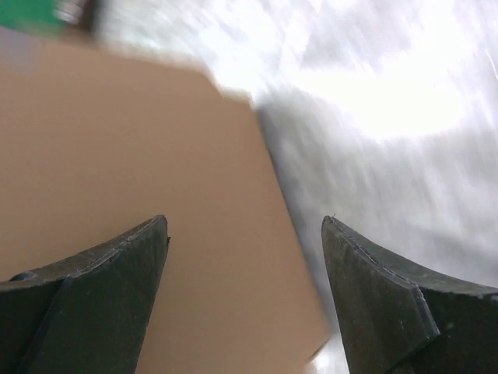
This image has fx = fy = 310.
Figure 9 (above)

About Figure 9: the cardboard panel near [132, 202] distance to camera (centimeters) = 15.4
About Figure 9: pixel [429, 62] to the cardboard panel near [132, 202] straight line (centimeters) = 19.2
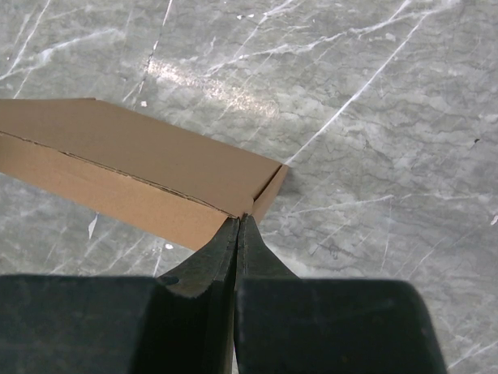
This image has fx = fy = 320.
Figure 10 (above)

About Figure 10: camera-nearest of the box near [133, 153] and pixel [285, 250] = box near [133, 153]
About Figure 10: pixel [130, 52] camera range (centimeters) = 30.9
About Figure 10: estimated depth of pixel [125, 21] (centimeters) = 30.7
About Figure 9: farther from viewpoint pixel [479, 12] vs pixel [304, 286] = pixel [304, 286]
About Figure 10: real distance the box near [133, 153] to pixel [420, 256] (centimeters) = 24.7
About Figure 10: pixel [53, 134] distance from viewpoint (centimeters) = 19.7
